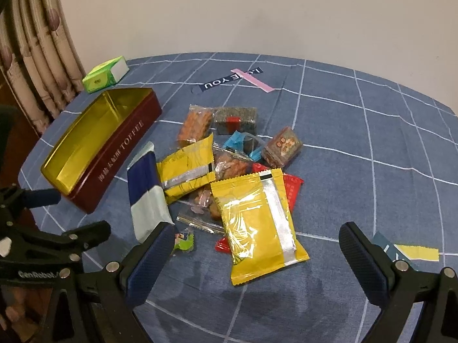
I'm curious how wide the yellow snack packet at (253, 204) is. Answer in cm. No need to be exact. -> 6 centimetres.
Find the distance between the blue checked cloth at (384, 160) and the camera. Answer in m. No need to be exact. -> 0.25 metres.
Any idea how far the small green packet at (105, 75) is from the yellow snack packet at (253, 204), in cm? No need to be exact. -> 58 centimetres.
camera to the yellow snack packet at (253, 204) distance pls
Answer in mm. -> 184 millimetres.
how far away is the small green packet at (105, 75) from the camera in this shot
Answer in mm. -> 416 millimetres.
